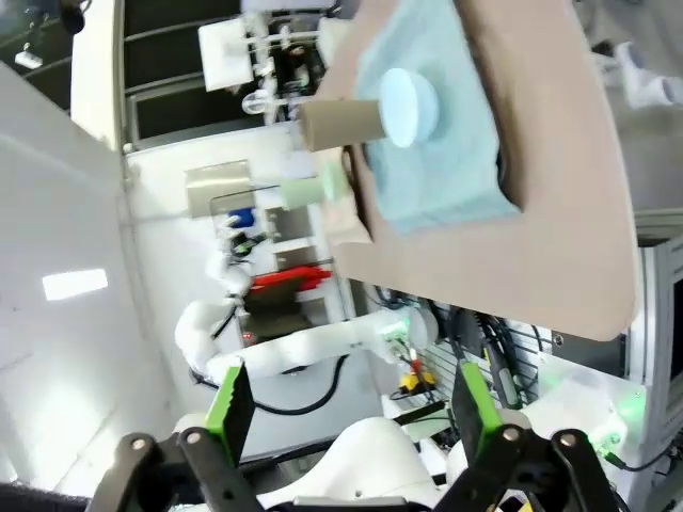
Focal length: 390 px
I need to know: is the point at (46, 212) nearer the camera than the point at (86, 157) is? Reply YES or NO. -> YES.
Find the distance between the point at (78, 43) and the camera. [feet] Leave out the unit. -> 11.1
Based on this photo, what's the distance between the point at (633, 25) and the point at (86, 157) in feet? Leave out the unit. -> 13.3
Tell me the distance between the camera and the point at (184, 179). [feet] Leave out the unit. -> 14.4
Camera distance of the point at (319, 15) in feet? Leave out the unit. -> 11.1
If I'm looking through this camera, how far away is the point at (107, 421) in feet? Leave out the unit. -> 8.5
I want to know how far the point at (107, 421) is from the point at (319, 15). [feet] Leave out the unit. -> 14.0
